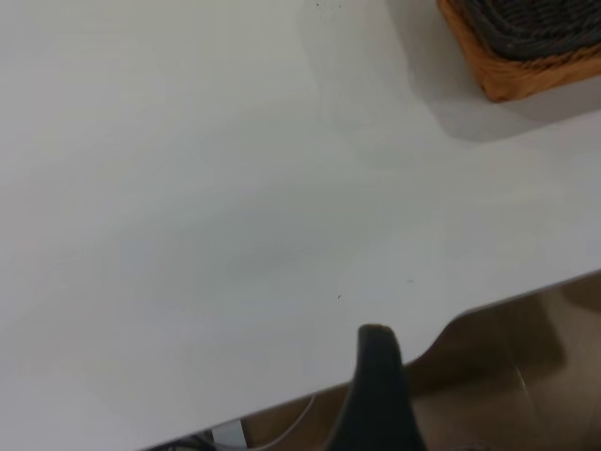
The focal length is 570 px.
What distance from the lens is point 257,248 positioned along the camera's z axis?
491 millimetres

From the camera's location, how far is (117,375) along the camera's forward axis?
459 mm

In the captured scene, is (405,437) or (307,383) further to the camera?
(307,383)

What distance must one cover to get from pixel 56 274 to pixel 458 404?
0.99 m

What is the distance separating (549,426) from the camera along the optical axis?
4.049ft

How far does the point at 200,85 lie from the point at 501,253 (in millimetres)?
315

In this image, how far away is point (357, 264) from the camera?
480 millimetres

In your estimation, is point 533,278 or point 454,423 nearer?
point 533,278

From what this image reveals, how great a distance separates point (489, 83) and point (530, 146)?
7.5cm

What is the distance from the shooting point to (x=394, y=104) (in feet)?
1.75

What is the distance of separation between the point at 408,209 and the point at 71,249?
0.958 feet

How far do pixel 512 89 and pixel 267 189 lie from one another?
0.22 m

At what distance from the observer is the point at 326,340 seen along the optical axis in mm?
459

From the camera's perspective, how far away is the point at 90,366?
0.46 m

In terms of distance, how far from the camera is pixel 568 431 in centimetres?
123.0

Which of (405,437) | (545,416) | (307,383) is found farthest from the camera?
(545,416)

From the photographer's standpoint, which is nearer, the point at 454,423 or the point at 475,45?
the point at 475,45

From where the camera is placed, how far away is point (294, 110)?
0.54 m

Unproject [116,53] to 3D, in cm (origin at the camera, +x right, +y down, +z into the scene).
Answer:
(-18.6, -17.6, 57.0)

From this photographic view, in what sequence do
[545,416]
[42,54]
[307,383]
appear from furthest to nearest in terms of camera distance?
[545,416] > [42,54] > [307,383]

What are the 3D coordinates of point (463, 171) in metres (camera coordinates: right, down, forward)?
(0.137, -0.053, 0.505)

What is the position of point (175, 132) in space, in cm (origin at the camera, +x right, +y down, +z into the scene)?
(-12.2, -9.3, 53.5)

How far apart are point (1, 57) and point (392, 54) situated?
38.4cm
